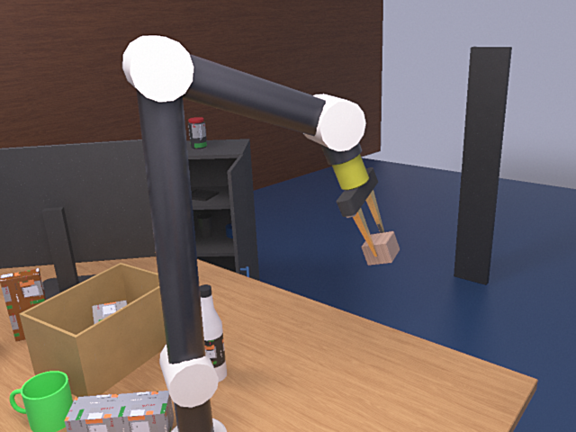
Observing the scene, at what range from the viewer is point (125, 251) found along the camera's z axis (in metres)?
1.659

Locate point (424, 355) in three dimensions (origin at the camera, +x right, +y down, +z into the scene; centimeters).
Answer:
(33.0, 33.6, 130.1)

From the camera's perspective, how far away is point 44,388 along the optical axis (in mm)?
1165

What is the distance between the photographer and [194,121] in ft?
8.013

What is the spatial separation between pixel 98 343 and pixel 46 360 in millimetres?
155

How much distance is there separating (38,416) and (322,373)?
61.0cm

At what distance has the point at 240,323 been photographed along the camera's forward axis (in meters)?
1.470

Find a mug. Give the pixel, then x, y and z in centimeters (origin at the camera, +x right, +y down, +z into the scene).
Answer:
[45,408], at (-48.9, 38.8, 108.6)

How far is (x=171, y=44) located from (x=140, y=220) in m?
0.960

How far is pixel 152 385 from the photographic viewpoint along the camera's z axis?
1238 mm

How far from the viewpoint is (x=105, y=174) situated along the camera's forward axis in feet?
5.148

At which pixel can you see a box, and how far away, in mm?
(121, 413), 1051 mm

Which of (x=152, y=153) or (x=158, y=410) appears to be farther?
(x=158, y=410)

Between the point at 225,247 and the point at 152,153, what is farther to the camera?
the point at 225,247

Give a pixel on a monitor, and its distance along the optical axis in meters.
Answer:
(73,208), 1.596 meters

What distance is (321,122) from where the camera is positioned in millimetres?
912

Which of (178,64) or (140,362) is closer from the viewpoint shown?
(178,64)

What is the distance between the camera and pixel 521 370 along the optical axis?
240.4 centimetres

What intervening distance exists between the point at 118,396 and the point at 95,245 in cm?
65.7

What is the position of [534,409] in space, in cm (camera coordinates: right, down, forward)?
(99.1, 78.1, 216.8)
